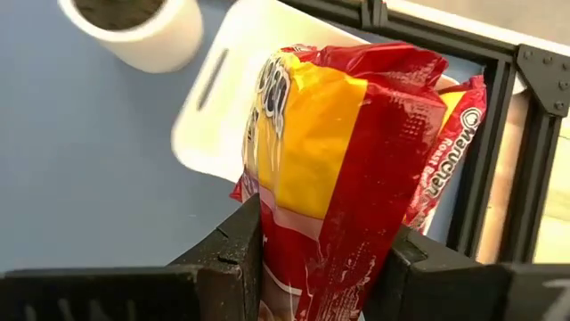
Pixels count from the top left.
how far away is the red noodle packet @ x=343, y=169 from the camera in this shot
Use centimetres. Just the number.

6.0

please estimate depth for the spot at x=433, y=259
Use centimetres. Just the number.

6.0

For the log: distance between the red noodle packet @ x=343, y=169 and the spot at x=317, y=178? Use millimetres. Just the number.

6

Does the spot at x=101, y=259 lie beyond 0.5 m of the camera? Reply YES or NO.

NO.

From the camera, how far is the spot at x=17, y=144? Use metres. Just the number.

0.283

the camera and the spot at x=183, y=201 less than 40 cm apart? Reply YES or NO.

YES.

